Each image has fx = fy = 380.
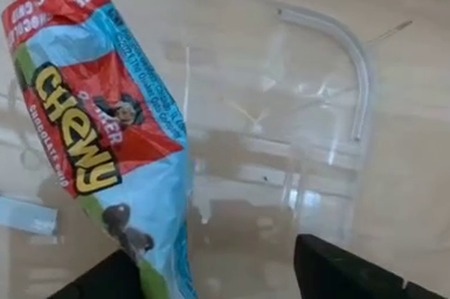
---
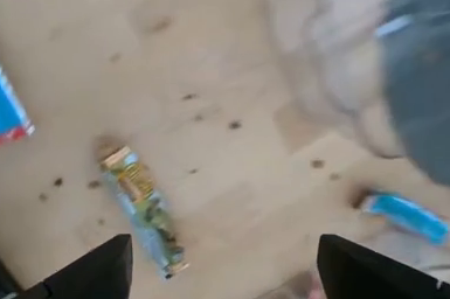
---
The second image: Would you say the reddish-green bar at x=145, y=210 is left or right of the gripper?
left
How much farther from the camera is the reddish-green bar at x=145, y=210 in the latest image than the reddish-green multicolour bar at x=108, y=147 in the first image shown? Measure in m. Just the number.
0.267
